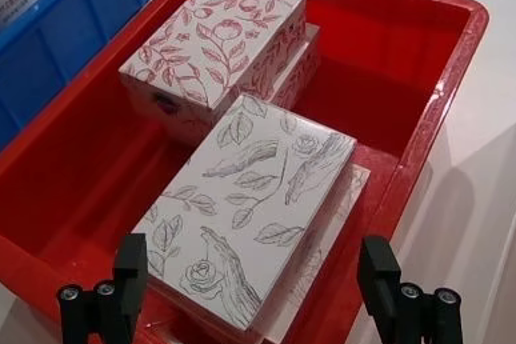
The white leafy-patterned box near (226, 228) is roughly 6.8 cm across.
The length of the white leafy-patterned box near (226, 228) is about 10.8 cm.
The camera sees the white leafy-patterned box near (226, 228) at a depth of 23.5 cm.
